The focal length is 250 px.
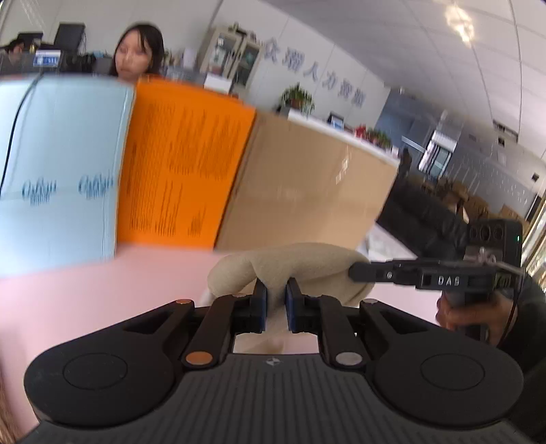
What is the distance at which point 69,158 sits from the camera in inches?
9.16

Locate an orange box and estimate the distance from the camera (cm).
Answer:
[181, 177], 38.7 cm

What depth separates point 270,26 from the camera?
3281mm

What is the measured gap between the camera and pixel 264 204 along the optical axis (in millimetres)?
464

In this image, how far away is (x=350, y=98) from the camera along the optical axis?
16.768 ft

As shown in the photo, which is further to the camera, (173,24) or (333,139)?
(173,24)

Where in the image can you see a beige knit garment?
[300, 262]

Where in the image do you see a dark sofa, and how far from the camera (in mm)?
[426, 219], 1674 mm

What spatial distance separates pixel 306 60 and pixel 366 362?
5056 mm

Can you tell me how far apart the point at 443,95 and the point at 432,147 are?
157.1 cm

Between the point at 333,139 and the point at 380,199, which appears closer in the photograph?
the point at 333,139

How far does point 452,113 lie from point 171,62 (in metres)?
6.015

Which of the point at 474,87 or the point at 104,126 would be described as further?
the point at 474,87

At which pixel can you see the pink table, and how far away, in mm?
(102,290), 357 mm

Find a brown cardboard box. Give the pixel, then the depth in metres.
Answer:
(307, 192), 0.493 metres

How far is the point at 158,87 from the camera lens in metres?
0.299

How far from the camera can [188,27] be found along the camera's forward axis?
8.677ft

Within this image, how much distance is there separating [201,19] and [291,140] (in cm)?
372.0

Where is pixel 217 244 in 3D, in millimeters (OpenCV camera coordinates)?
(-106, 38, 477)

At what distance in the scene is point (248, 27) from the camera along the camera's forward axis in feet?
10.280

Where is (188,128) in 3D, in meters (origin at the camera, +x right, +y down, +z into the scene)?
(-0.127, -0.143, 0.349)

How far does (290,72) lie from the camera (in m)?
4.013

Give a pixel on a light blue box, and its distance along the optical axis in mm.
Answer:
(58, 192), 241 mm
